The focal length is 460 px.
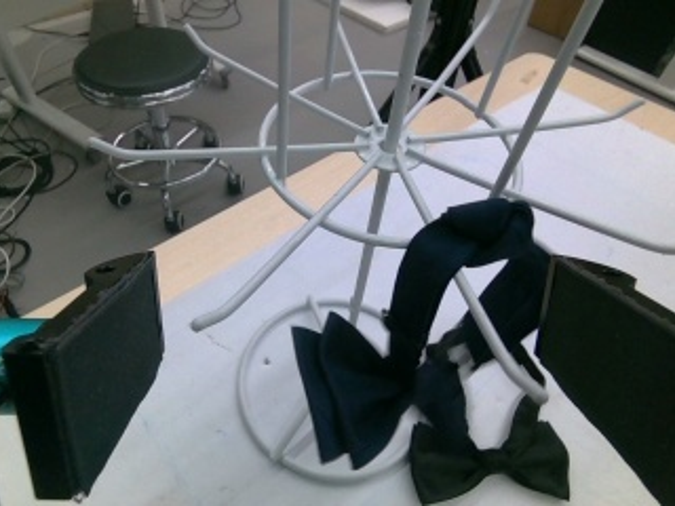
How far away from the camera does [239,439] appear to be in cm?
29.9

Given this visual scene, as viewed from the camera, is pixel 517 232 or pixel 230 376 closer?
pixel 517 232

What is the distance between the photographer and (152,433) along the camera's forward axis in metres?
0.295

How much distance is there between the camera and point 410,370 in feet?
0.571

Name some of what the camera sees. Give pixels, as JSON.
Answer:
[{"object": "dark blue bow tie", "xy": [406, 346]}]

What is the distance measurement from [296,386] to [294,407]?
0.050 feet

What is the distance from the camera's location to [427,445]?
0.293m

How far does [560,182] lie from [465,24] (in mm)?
1040

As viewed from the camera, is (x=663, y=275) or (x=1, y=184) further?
(x=1, y=184)

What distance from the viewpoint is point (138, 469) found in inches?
11.06

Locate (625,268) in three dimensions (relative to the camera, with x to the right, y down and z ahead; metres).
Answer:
(0.251, 0.014, 0.417)

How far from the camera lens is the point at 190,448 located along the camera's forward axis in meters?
0.292

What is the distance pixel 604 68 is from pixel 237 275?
7.047ft

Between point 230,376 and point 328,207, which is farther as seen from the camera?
point 230,376

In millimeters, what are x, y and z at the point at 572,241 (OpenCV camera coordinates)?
(214, -11, 435)

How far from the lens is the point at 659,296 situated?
401mm

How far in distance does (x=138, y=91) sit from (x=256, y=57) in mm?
1016

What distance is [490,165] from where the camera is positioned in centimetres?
49.6
